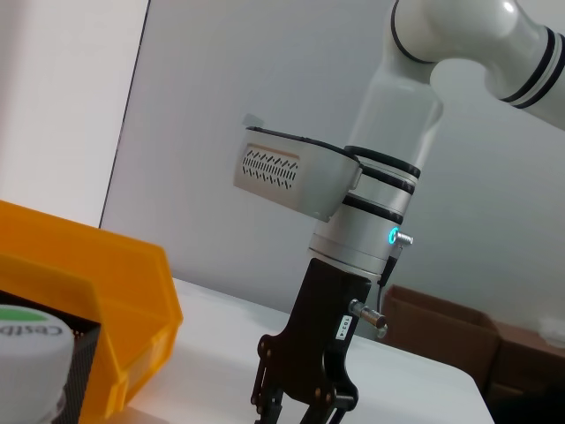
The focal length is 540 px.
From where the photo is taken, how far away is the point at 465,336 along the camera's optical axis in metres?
2.485

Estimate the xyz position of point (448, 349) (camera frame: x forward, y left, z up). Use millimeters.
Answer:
(2502, -791, -623)

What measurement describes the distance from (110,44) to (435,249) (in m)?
2.191

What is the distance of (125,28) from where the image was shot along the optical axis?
2.507ft

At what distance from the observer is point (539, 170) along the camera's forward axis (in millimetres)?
2505

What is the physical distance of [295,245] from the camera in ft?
2.754

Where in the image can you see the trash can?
(98, 292)

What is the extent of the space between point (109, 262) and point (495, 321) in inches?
98.81

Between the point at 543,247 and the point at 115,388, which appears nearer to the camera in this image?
the point at 115,388

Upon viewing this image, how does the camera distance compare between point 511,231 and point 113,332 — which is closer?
point 113,332

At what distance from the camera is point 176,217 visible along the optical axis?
0.850m

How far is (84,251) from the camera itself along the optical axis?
0.496 m

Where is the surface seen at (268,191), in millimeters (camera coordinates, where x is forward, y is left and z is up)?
(394, 6, 17)

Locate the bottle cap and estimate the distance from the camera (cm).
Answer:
[31, 349], 13.0 cm

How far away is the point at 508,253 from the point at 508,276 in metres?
0.111

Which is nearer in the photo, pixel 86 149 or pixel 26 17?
pixel 26 17

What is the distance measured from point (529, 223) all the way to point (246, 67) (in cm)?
216.9

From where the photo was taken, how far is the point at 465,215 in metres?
2.589

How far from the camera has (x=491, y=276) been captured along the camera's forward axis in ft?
8.662
